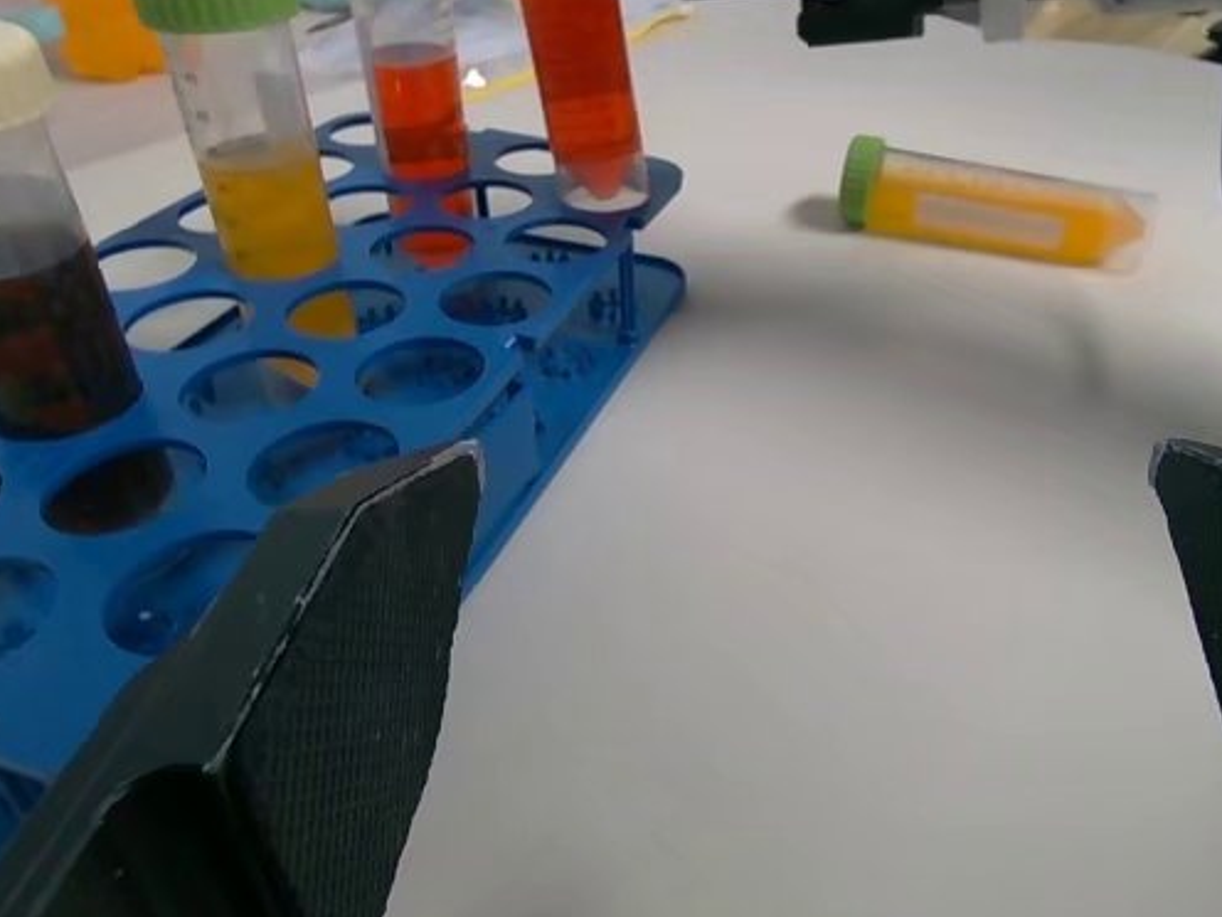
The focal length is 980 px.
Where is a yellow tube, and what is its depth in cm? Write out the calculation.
Pixel: (912, 195)
Opposite edges: (842, 178), (1141, 242)
Size in the image = √((1141 − 842)² + (242 − 178)²) = 306 px
True size ≈ 11.8 cm
Distance = focal length × true size ÷ size in the image = 980 × 11.8 ÷ 306 = 37.8 cm
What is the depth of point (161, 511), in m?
0.20
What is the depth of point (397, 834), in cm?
7.7
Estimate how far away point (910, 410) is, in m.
0.29
